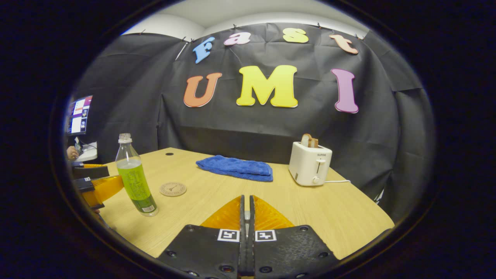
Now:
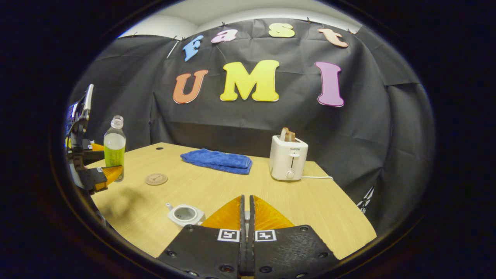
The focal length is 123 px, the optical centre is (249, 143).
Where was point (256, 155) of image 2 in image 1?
[274, 162]
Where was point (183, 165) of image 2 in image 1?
[201, 173]
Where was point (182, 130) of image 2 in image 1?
[194, 135]
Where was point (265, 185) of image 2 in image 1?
[290, 191]
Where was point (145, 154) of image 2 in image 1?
[155, 160]
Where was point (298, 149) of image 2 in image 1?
[324, 155]
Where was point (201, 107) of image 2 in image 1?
[215, 111]
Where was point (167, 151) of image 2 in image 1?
[179, 157]
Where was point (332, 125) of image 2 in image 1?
[347, 131]
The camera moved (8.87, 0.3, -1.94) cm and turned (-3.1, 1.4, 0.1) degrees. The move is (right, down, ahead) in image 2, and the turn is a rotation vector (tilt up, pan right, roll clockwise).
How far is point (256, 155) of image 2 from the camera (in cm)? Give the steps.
Same point in image 1: (274, 162)
Lens distortion: small
Without the rotation = (274, 162) rotated by (3.1, -1.4, -0.1) degrees = (271, 155)
Parallax in x = 271 - 256 = 15 px
Pixels from centre = 271 - 249 = 22 px
Depth = (focal length * move right - pixels from centre * move ahead) / parallax = (123 * 8.87 - 22 * (-1.94)) / 15 = (1091.01 - (-42.68)) / 15 = 1133.69 / 15 = 75.6 cm
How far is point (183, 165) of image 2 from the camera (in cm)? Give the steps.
Same point in image 1: (201, 173)
Lens distortion: too large to triangulate
Depth: about 52.4 cm
